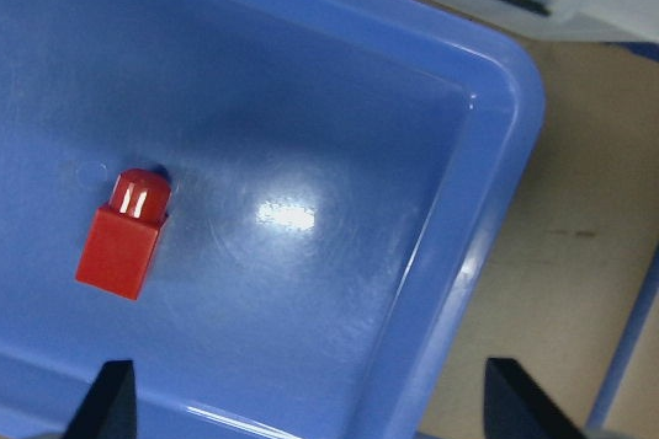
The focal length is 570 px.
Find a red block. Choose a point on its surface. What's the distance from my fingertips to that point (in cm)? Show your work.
Where the fingertips would meet: pixel (312, 366), depth: about 16.0 cm
Red block: pixel (126, 226), depth: about 26.5 cm
Ahead = object depth - fingertip depth = 26.5 - 16.0 = 10.5 cm
Right of the fingertips: about -7.9 cm
Down from the fingertips: about -2.7 cm
Total distance = sqrt(ahead^2 + right^2 + down^2) = sqrt(10.5^2 + (-7.9)^2 + (-2.7)^2) = 13.4 cm
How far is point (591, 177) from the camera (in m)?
0.298
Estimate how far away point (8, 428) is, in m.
0.281
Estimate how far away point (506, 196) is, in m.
0.268
